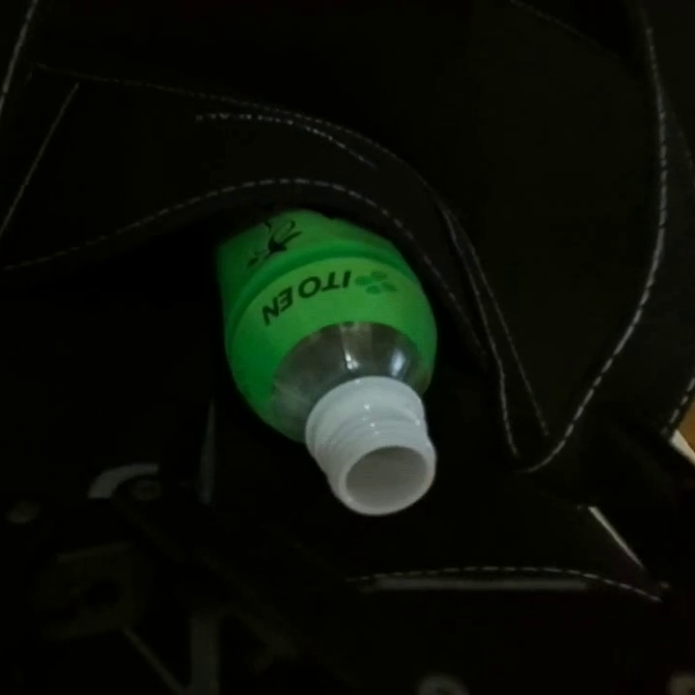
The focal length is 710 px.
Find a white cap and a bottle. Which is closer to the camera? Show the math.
White cap: at (369, 445), depth: about 16.4 cm
Bottle: at (326, 310), depth: about 19.0 cm
Comparison: 16.4 < 19.0
Closer: white cap
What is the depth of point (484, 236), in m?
0.44
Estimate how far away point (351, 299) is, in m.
0.19
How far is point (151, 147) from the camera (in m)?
0.28
